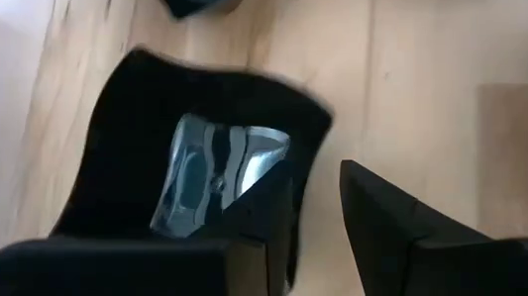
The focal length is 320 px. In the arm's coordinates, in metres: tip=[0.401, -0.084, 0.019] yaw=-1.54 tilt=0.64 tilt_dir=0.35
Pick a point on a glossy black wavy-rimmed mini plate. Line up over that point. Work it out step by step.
Glossy black wavy-rimmed mini plate: pixel (183, 172)
Going straight down, the gripper lands at: (326, 181)
Offset right in the picture ≈ -0.062 m
Offset up in the picture ≈ 0.004 m
Picture right, in the arm's axes = (cos(yaw), sin(yaw)) = (cos(-1.54), sin(-1.54)) = (0.031, -1.000)
Picture up, in the arm's axes = (-sin(yaw), cos(yaw)) = (1.000, 0.031)
Move = offset right × picture right + offset up × picture up = -0.062 × (0.031, -1.000) + 0.004 × (1.000, 0.031) = (0.002, 0.062) m
Goal = tip + move = (0.401, -0.084) + (0.002, 0.062) = (0.403, -0.022) m
Length of the move = √(0.002² + 0.062²) = 0.062 m
Lined up to begin with (within 0.02 m)? 0.062 ≥ 0.02, so no
